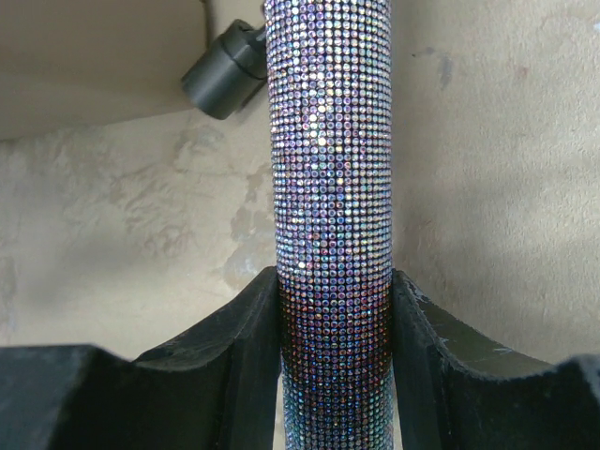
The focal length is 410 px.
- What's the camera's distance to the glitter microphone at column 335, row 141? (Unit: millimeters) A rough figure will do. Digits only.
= 112
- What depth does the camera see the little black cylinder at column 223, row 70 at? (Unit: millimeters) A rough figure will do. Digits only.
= 188
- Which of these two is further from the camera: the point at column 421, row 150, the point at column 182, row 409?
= point at column 421, row 150
